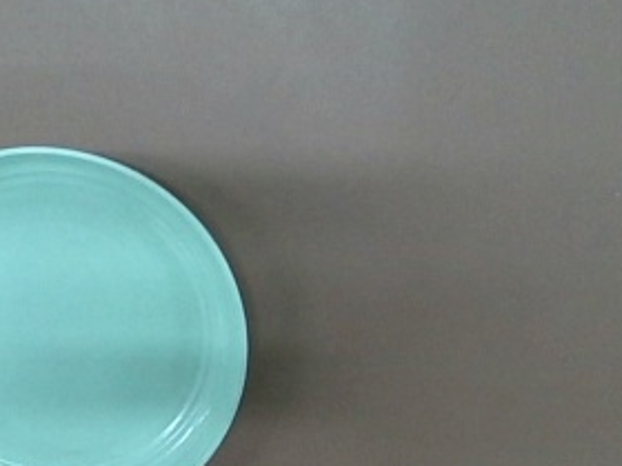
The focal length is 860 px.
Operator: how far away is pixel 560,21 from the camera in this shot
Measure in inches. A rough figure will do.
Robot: 17 inches
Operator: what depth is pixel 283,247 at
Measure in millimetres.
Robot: 436 millimetres
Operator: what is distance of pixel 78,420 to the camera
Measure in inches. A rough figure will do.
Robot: 17 inches
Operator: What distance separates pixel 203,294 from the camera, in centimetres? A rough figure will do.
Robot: 42 centimetres
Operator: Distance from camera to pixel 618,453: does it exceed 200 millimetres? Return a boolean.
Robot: true
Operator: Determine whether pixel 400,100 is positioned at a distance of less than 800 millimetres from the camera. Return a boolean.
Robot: true
